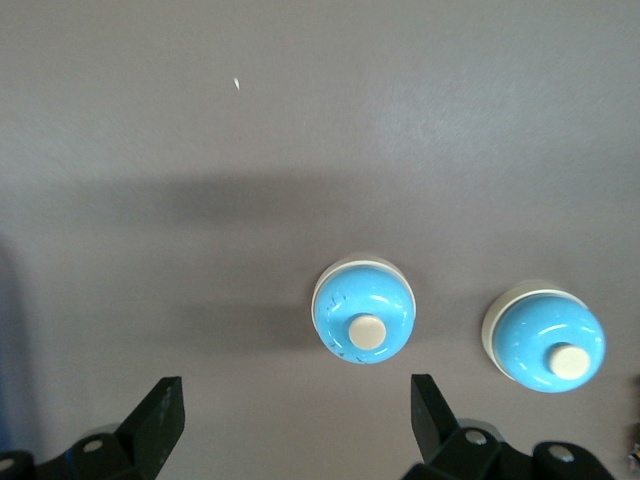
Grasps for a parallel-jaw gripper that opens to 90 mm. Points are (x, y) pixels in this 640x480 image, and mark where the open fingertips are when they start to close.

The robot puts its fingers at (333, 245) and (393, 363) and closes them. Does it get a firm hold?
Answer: Yes

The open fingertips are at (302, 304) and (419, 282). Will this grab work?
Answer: Yes

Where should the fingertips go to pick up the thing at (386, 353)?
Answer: [[298, 312], [429, 297]]

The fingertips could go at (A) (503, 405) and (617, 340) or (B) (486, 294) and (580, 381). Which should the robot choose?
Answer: B

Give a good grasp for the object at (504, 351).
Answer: [[485, 380], [590, 284]]

